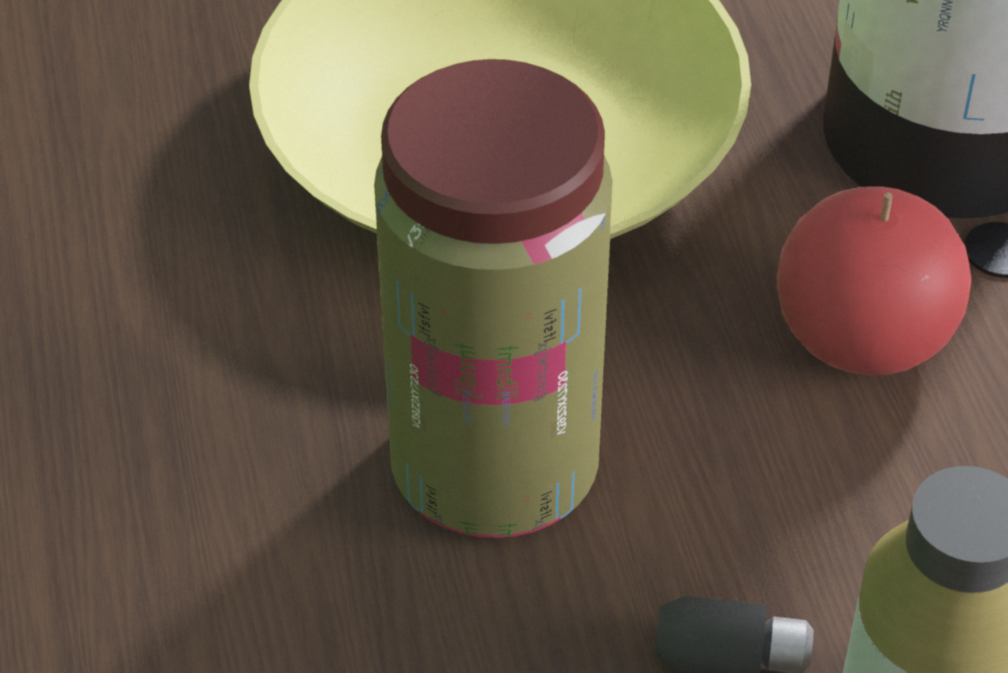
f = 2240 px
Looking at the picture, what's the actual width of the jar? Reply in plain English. My estimate is 6.3cm.
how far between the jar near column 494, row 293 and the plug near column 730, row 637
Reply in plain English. 12.4cm or so.
